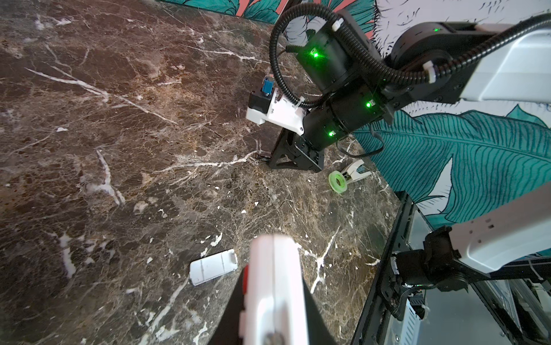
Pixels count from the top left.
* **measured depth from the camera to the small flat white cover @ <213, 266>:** 0.25 meters
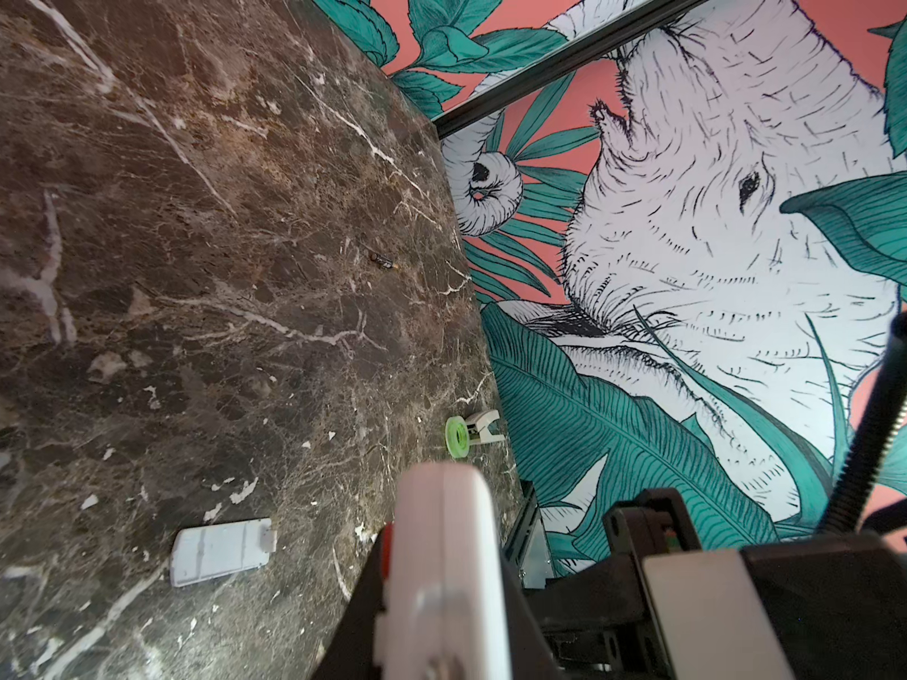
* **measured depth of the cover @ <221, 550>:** 0.22 meters
